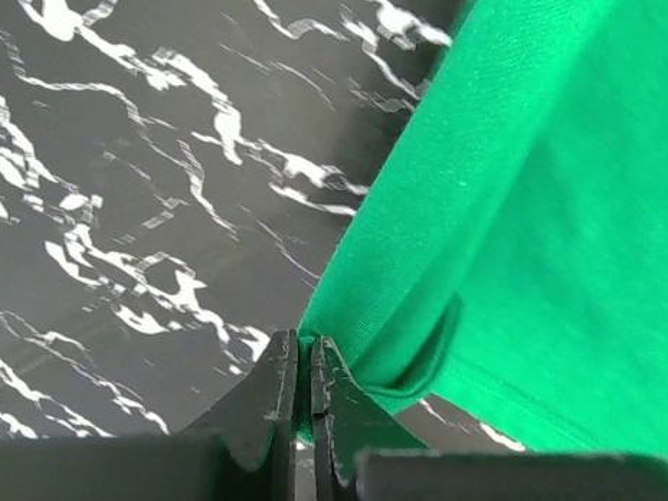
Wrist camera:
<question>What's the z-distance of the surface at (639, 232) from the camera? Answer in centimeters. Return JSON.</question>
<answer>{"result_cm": 19.9}</answer>
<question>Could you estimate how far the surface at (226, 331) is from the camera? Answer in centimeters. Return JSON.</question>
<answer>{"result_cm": 27.3}</answer>
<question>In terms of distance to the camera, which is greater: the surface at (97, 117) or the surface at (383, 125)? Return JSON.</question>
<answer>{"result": "surface at (97, 117)"}</answer>
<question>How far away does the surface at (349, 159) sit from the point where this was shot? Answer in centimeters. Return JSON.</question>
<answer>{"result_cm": 22.9}</answer>
